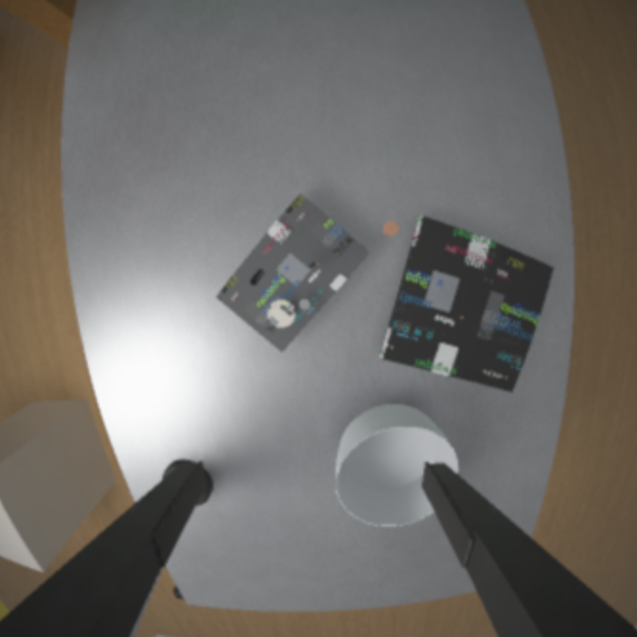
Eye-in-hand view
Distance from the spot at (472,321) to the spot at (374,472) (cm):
27.5
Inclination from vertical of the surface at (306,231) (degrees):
90
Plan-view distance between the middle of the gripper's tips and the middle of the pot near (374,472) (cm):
24.1
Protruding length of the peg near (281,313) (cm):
0.8
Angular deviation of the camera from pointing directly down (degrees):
11
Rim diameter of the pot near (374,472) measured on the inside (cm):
16.7
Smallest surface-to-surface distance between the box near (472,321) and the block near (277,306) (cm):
5.2
